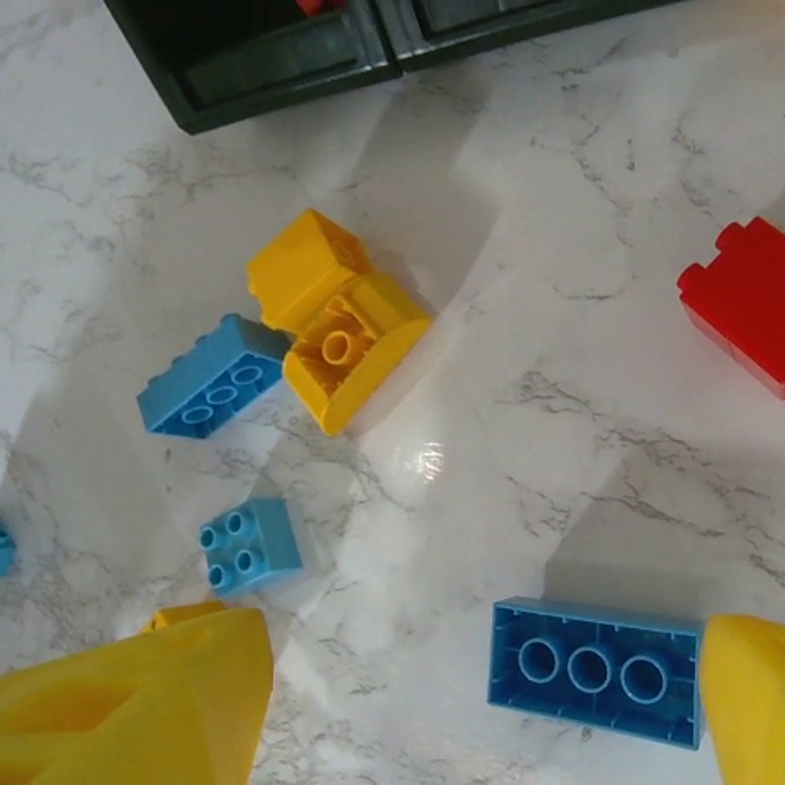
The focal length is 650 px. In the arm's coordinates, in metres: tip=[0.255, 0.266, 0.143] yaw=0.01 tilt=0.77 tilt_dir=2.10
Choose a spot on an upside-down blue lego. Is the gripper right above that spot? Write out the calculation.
Upside-down blue lego: at (597, 671)
Going straight down, the gripper lands at: (661, 588)
Error right in the picture ≈ -0.017 m
Error up in the picture ≈ -0.024 m
Picture right, in the arm's axes = (cos(yaw), sin(yaw)) = (cos(0.01), sin(0.01)) = (1.000, 0.010)
Picture up, in the arm's axes = (-sin(yaw), cos(yaw)) = (-0.010, 1.000)
Move = error right × picture right + error up × picture up = -0.017 × (1.000, 0.010) + (-0.024) × (-0.010, 1.000) = (-0.017, -0.024) m
Target = tip + move = (0.255, 0.266) + (-0.017, -0.024) = (0.238, 0.242) m
Length of the move = √((-0.017)² + (-0.024)²) = 0.029 m
Lined up (within 0.02 m)? 0.029 ≥ 0.02, so no
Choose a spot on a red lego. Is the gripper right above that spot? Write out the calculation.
Red lego: at (772, 303)
Going straight down, the gripper lands at: (661, 588)
Error right in the picture ≈ 0.041 m
Error up in the picture ≈ 0.079 m
Picture right, in the arm's axes = (cos(yaw), sin(yaw)) = (cos(0.01), sin(0.01)) = (1.000, 0.010)
Picture up, in the arm's axes = (-sin(yaw), cos(yaw)) = (-0.010, 1.000)
Move = error right × picture right + error up × picture up = 0.041 × (1.000, 0.010) + 0.079 × (-0.010, 1.000) = (0.040, 0.079) m
Target = tip + move = (0.255, 0.266) + (0.040, 0.079) = (0.295, 0.345) m
Length of the move = √(0.040² + 0.079²) = 0.089 m
Lined up (within 0.02 m)? 0.089 ≥ 0.02, so no
